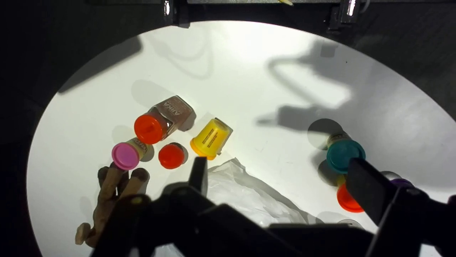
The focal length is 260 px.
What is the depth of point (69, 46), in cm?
130.6
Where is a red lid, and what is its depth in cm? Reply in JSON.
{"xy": [171, 156], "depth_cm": 45.7}
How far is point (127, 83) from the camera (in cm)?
47.2
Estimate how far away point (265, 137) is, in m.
0.45
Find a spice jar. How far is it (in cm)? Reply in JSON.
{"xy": [159, 122], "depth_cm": 36.4}
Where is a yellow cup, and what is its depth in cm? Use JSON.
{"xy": [206, 143], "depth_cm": 41.5}
